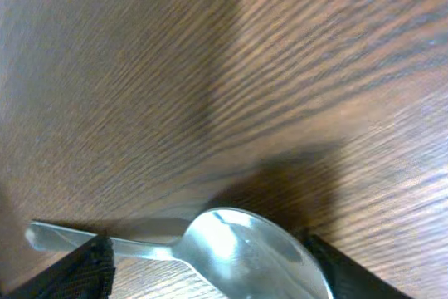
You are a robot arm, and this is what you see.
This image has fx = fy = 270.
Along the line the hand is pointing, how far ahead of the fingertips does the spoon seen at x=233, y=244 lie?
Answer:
about 0.3 inches
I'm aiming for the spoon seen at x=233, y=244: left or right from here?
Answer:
right
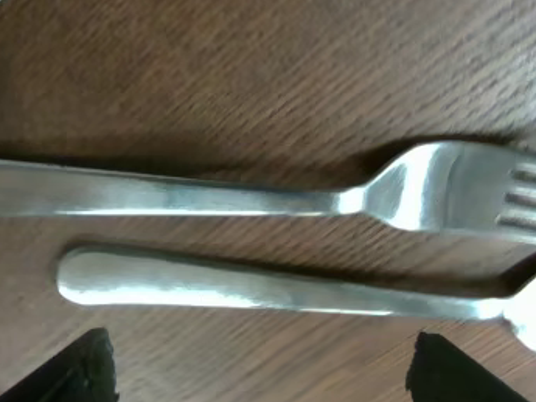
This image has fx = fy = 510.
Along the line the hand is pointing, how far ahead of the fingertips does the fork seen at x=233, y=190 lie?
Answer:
about 1.6 inches
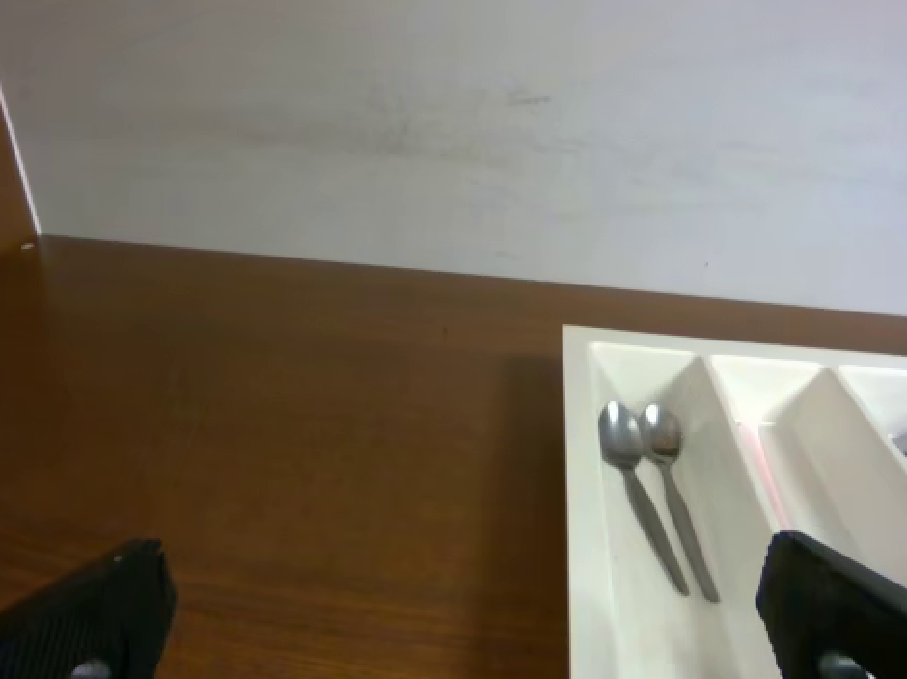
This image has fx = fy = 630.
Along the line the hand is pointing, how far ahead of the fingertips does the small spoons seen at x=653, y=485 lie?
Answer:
about 8.9 inches
